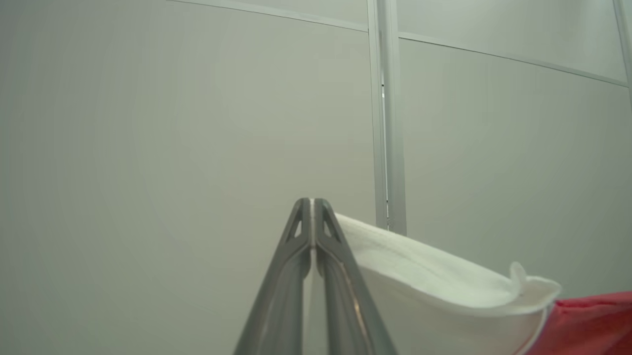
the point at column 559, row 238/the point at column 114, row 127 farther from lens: the point at column 559, row 238
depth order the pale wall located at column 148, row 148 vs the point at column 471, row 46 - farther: the point at column 471, row 46
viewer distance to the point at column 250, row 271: 0.44 meters
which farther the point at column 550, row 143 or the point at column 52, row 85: the point at column 550, row 143
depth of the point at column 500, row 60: 0.64 meters
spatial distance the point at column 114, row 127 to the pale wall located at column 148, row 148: 0.06 meters
